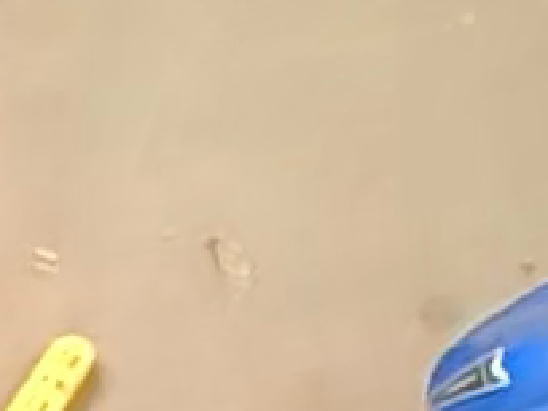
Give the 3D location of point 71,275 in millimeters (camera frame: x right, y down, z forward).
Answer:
(-224, 77, 1833)

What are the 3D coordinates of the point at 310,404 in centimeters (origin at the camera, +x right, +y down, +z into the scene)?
(3.6, 20.1, 169.9)

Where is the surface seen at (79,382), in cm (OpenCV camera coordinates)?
(-20.0, 18.2, 171.1)

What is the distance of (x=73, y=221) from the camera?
6.140 ft

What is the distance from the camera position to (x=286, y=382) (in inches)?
67.70

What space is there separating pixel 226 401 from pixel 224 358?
0.054 metres

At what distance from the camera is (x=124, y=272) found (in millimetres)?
1835

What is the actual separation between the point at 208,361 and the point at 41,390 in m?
0.175

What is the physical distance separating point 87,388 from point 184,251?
0.693ft

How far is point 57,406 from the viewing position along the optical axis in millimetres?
1701

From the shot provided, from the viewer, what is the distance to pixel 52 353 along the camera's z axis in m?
1.727

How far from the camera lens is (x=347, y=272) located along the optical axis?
1825mm

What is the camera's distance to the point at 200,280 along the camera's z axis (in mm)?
1825

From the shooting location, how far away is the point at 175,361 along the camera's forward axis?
1.732 meters

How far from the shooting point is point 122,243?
1.856m
